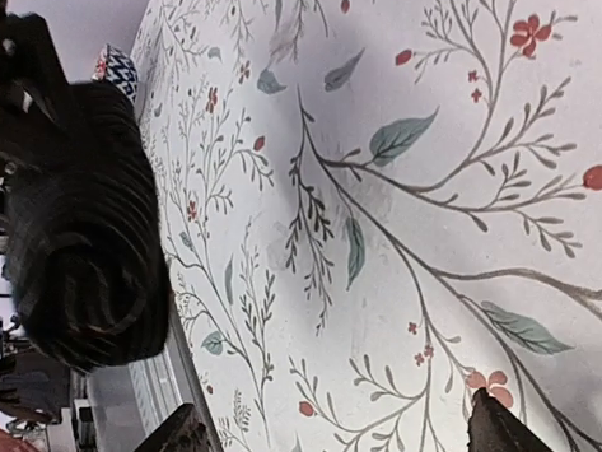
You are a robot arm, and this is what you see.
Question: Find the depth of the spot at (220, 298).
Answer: About 9.9 inches

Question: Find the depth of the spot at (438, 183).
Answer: About 5.1 inches

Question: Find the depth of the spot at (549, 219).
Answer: About 3.9 inches

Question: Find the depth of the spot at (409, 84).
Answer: About 5.6 inches

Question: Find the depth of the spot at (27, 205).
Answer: About 4.5 inches

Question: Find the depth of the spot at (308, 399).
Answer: About 7.0 inches

